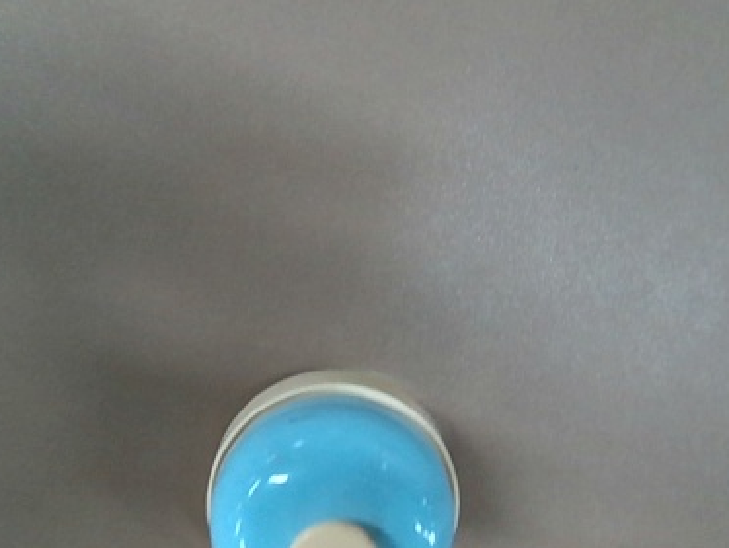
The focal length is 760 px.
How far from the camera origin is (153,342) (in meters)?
0.191

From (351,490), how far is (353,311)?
0.048m

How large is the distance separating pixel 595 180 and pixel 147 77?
0.369ft

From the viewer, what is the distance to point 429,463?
17.3cm

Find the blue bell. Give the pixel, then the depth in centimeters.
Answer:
(334, 506), 16.0 centimeters

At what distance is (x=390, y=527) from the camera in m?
0.162

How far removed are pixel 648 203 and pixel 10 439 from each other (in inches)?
6.83

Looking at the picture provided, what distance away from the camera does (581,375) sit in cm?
19.3

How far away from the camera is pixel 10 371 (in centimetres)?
19.1

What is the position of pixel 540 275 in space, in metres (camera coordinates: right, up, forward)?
(0.044, -0.001, 0.190)

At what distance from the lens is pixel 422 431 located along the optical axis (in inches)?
7.13

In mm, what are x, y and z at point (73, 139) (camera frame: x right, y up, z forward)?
(-71, 33, 186)

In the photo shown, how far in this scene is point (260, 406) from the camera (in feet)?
0.601

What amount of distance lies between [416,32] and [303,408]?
94mm

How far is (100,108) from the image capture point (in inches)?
7.29
